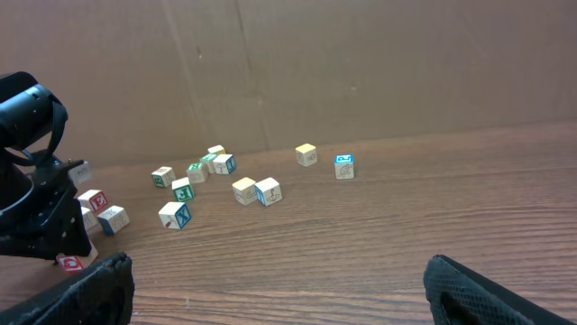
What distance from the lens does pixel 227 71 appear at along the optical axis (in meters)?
0.596

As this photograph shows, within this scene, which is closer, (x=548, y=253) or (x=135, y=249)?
(x=548, y=253)

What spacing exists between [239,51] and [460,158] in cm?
44.4

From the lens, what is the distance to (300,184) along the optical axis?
0.498m

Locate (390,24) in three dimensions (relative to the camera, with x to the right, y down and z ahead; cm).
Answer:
(18.5, -24.0, 51.2)

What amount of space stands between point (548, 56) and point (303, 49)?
42.3 cm

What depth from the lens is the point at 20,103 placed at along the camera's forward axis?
0.984 feet

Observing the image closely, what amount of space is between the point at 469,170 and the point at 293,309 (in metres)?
0.344

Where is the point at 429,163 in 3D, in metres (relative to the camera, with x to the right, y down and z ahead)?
(0.239, 0.005, 0.484)

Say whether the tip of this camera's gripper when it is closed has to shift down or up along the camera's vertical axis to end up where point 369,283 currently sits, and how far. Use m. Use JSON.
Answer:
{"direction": "down", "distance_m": 0.091}

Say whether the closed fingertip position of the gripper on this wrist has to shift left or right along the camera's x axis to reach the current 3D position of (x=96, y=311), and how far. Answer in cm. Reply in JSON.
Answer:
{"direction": "left", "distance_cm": 5.1}

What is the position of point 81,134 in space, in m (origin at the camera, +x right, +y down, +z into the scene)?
(-0.525, -0.069, 0.745)

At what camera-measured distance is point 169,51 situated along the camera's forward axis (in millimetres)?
597

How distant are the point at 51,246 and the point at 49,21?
0.546m

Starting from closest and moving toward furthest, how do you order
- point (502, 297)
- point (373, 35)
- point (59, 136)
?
point (502, 297) < point (59, 136) < point (373, 35)

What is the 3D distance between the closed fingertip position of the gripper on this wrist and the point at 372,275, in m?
0.245

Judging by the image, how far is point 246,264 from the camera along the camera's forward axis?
1.156ft

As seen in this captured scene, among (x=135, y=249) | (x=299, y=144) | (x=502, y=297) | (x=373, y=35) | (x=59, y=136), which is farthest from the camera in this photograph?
(x=299, y=144)

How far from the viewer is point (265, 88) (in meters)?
0.600

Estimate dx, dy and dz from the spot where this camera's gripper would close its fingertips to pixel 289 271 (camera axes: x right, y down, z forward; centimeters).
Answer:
(0.5, 9.0, 23.7)

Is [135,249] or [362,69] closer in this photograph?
[135,249]

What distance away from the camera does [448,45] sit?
1.682 feet

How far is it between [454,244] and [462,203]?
8.1cm

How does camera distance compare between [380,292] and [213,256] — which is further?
[213,256]

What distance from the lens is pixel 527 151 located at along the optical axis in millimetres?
464

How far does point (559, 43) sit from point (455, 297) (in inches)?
24.61

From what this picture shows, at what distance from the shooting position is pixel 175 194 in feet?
1.663
